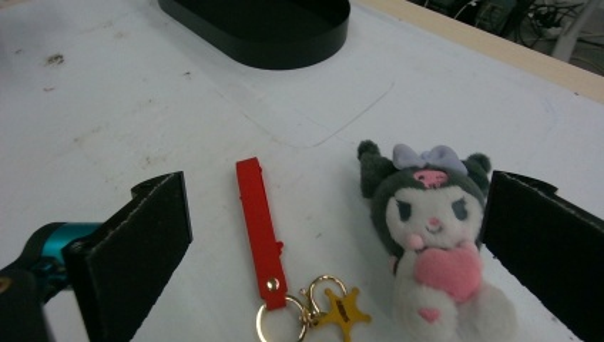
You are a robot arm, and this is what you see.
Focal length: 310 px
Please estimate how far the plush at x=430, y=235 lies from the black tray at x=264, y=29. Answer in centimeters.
31.0
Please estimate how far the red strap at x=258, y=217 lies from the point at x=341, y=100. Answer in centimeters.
14.5
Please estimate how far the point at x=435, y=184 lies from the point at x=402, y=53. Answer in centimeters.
21.9
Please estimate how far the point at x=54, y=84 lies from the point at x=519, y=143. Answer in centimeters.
44.2
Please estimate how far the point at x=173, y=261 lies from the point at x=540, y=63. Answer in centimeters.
43.9
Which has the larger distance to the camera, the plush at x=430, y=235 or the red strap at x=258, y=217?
red strap
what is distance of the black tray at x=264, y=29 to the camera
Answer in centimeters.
36.7
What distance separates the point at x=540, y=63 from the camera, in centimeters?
35.5
